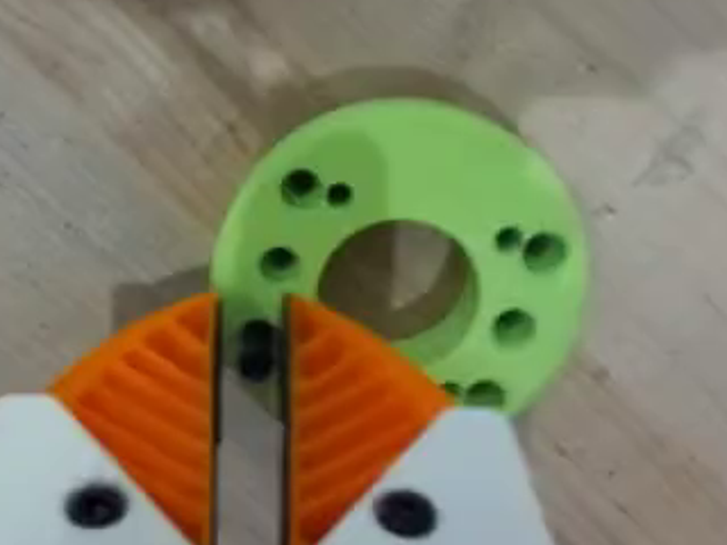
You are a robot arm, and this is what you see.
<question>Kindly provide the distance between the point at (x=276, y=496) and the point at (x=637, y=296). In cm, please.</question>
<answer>11.0 cm.</answer>
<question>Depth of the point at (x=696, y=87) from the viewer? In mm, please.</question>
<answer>211 mm.</answer>
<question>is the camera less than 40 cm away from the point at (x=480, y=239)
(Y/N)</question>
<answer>Y.</answer>
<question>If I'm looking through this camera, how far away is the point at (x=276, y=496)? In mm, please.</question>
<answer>232 mm.</answer>
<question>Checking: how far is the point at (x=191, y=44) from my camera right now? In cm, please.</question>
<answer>19.7 cm.</answer>
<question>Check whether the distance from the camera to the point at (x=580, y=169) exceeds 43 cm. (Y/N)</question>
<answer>N.</answer>
